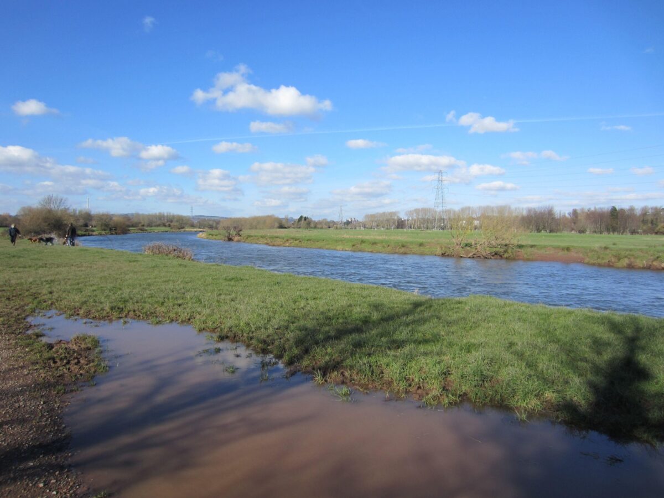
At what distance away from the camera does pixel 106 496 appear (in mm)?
3258

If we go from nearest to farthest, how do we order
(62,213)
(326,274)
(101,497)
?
(101,497)
(326,274)
(62,213)

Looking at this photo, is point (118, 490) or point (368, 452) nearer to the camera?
point (118, 490)

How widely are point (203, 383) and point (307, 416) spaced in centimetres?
184

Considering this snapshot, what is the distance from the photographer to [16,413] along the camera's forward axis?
4441 mm

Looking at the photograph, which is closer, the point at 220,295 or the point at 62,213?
the point at 220,295

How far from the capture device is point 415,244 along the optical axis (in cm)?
4231

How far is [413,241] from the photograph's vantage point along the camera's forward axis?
4569 cm

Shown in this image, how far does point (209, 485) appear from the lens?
3500 mm

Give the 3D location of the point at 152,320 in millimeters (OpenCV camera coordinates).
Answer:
(-4189, 1672, 8930)

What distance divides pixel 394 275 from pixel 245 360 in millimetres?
16964

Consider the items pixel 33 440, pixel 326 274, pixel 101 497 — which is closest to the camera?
pixel 101 497

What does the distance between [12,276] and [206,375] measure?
12.6 m

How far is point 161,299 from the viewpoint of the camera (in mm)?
10547

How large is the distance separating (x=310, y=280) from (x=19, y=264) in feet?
45.4

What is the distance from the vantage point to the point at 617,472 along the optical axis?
388 cm

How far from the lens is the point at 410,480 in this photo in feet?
12.1

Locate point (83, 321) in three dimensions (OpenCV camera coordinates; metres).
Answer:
(-5.74, 1.68, 8.86)

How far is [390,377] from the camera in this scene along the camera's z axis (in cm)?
576

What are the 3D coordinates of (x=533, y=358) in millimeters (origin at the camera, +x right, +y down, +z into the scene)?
(3211, 1749, 6094)

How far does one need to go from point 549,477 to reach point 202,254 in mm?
33591

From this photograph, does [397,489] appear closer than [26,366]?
Yes

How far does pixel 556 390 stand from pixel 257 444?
4.05m
